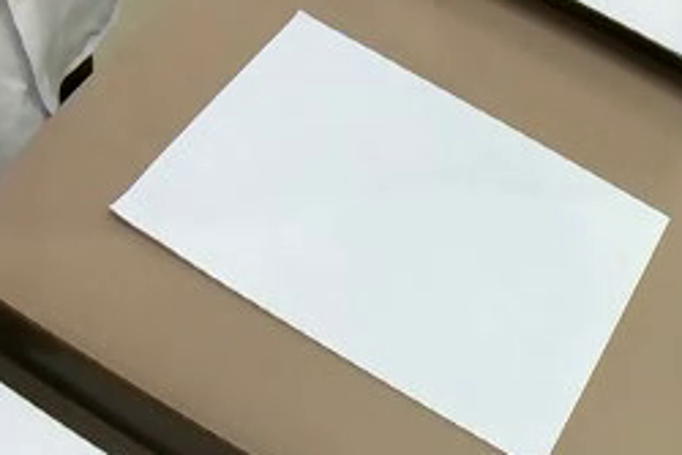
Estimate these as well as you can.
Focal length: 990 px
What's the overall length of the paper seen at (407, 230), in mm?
293 millimeters
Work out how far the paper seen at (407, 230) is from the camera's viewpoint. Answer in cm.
60.4 centimeters
